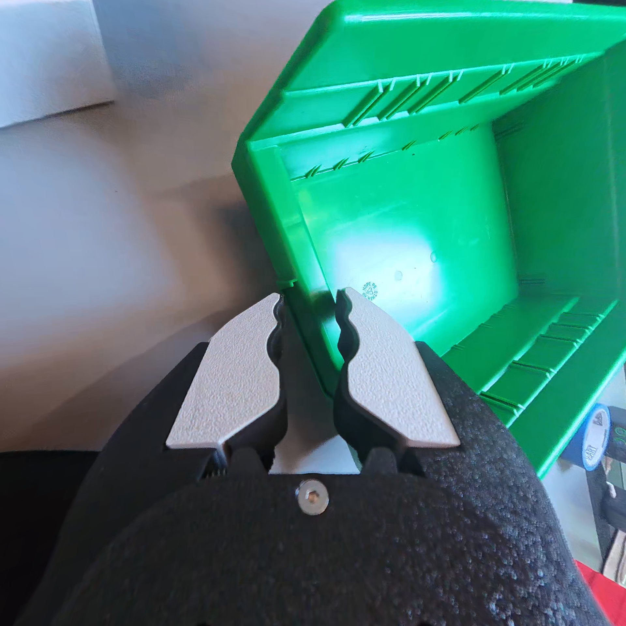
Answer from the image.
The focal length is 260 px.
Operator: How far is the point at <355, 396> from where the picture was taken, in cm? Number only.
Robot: 7.4
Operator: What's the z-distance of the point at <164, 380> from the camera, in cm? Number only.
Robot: 7.9
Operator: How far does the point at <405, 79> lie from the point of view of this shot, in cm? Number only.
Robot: 11.5
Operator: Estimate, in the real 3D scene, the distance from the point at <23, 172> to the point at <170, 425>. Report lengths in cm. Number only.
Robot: 13.7
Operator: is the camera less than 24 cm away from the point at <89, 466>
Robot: Yep
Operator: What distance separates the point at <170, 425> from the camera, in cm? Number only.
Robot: 6.6
